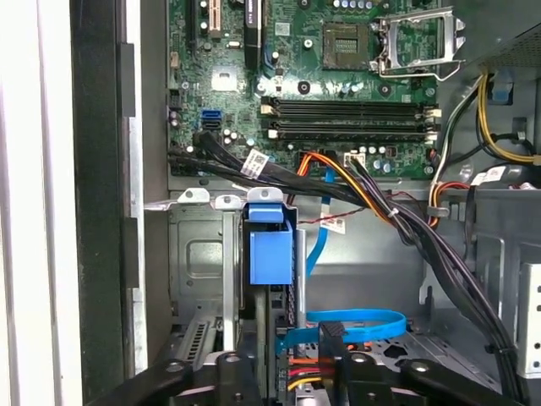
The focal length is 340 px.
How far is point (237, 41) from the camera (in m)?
0.29
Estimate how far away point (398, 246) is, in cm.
33.3
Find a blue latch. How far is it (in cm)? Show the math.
Position in the image: (271, 247)
Endpoints: (270, 203), (270, 283)
Apparent size = 283 - 203 = 80 px
True size ≈ 4.0 cm
Depth = focal length × true size / apparent size = 340 × 4.0 / 80 = 17.0 cm
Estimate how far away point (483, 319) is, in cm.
20.6
